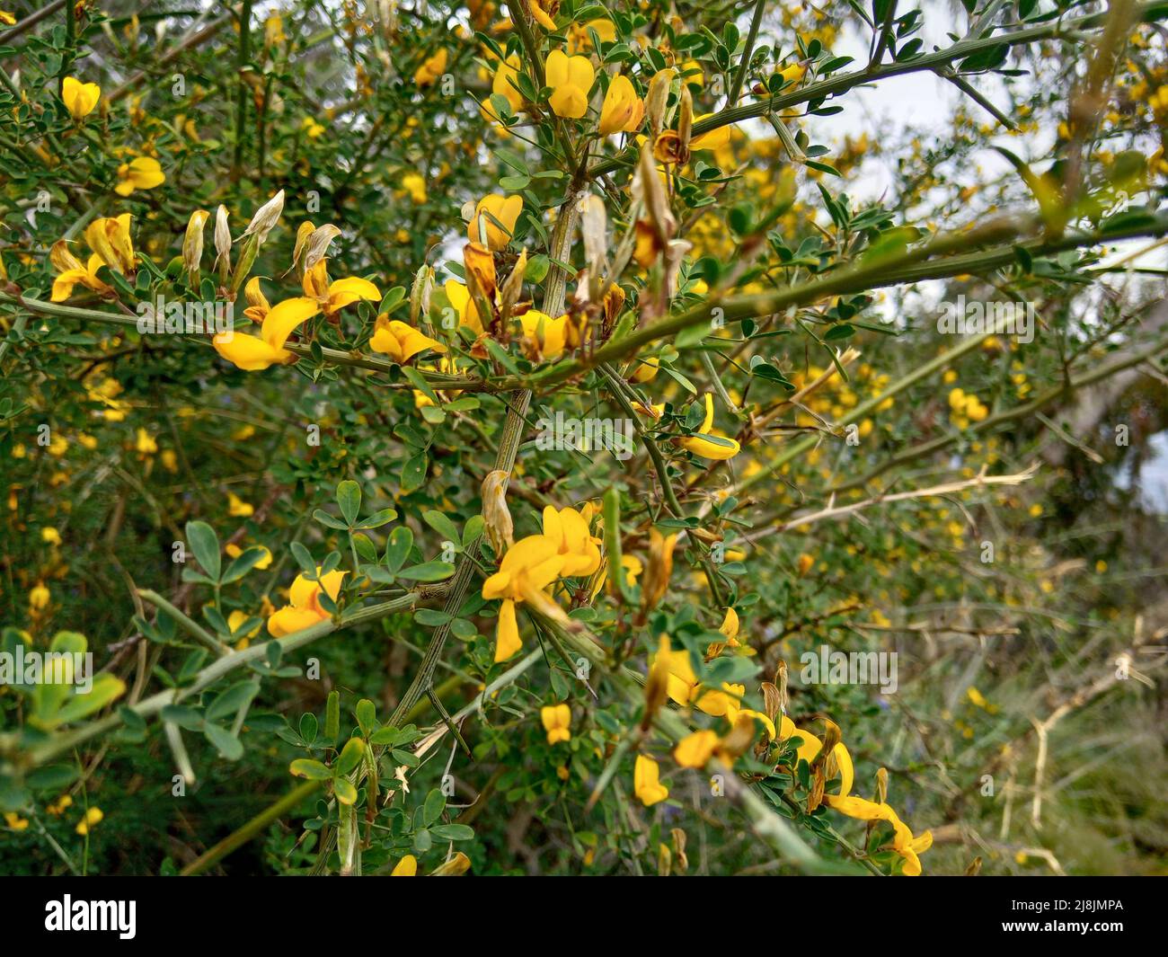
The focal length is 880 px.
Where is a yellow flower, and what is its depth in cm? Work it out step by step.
Location: (524, 587)
Edge pixels: (495, 660), (544, 536)
Span in the image = √((544 − 495)² + (660 − 536)²) = 133 px
Real span ≈ 2.1 cm
Depth = focal length × real span ÷ span in the image = 880 × 2.1 ÷ 133 = 13.9 cm
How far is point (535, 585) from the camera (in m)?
0.140
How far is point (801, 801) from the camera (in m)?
0.148
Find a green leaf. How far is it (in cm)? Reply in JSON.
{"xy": [92, 699], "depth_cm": 10.4}
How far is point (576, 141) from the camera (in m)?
0.170
